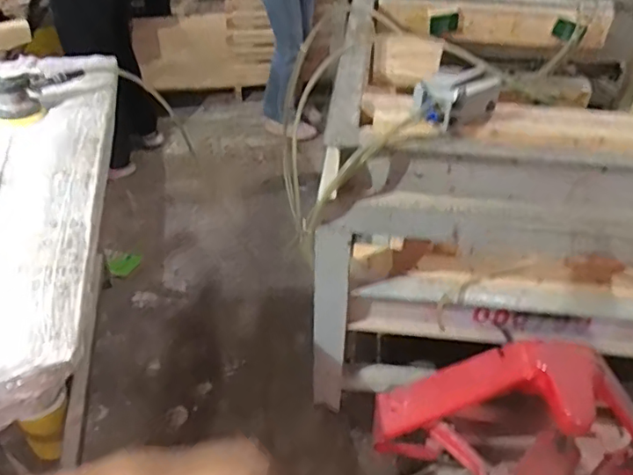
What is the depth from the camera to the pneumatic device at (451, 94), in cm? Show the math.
Edges: (413, 106), (502, 79)
Physical size parallel to the image plane ≈ 17.3 cm
Size in the image = sqrt((502 - 413)^2 + (106 - 79)^2) = 93 px
Focal length ≈ 570 px
Depth = focal length * physical size / size in the image = 570 * 17.3 / 93 = 106.0 cm
